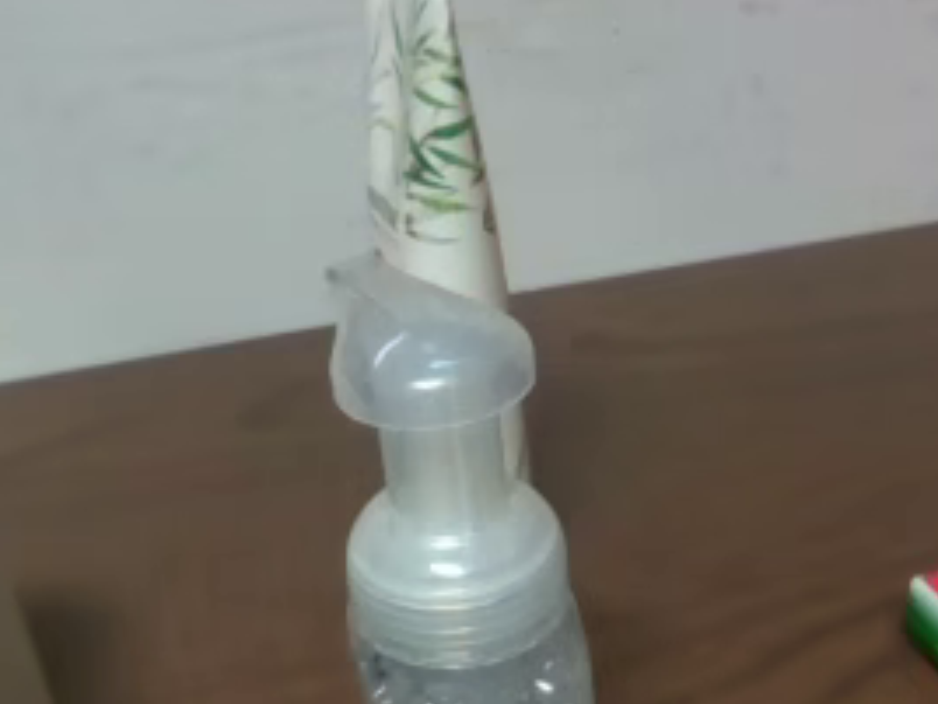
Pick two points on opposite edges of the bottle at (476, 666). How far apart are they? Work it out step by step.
True size ~ 4.1 cm
Edges: (365, 687), (585, 647)
Apparent size = sqrt((585 - 365)**2 + (687 - 647)**2) = 224 px
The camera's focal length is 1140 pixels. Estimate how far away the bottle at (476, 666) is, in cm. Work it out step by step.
Distance = focal length * true size / apparent size = 1140 * 4.1 / 224 = 20.9 cm
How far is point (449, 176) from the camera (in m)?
0.29
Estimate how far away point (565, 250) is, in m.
0.60
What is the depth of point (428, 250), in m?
0.30
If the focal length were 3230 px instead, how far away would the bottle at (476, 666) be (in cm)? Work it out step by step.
Distance = focal length * true size / apparent size = 3230 * 4.1 / 224 = 59.1 cm
